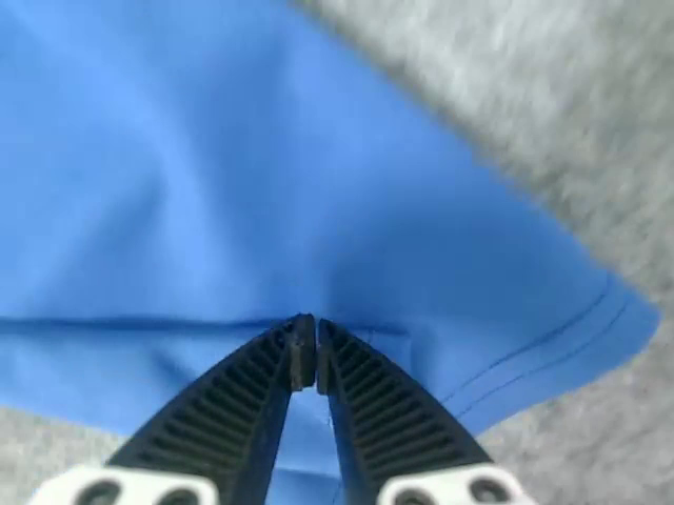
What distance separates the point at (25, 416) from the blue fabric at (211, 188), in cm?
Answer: 11 centimetres
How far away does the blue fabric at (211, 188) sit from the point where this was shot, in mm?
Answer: 118 millimetres
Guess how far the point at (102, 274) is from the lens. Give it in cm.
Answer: 13 centimetres
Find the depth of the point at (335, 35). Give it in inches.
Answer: 4 inches
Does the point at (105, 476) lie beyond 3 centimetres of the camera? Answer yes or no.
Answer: yes
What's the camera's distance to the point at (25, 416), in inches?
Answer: 6 inches
